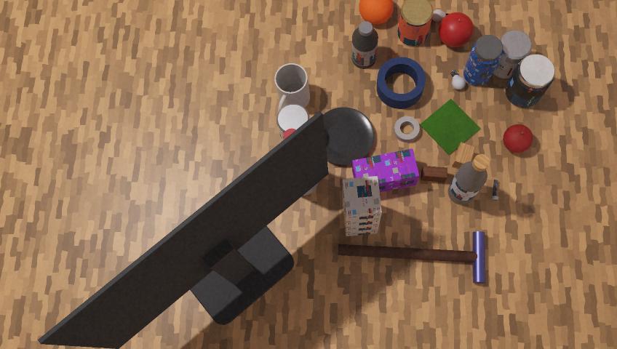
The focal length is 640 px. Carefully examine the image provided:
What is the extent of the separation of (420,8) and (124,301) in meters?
0.913

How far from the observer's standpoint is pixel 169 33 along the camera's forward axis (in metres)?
1.616

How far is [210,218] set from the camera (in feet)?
3.389

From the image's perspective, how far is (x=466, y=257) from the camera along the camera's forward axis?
139.2cm

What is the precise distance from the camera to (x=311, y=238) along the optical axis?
144.8cm

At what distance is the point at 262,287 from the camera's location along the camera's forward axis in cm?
141.4

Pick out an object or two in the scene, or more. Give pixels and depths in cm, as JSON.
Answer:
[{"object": "can", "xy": [512, 52], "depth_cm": 142.9}, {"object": "plate", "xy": [347, 135], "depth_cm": 150.8}]

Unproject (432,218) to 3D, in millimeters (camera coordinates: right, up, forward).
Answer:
(279, -99, 1446)

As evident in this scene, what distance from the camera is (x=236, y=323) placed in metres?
1.405

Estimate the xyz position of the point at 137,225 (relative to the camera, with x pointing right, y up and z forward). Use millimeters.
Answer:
(-393, -116, 1480)

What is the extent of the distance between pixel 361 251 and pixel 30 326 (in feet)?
2.471

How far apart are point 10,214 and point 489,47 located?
1.157 metres

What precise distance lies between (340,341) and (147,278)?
0.507m

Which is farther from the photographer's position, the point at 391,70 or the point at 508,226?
the point at 391,70

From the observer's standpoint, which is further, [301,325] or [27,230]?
[27,230]

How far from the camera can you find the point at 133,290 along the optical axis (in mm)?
1045

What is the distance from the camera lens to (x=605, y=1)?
1.572 metres
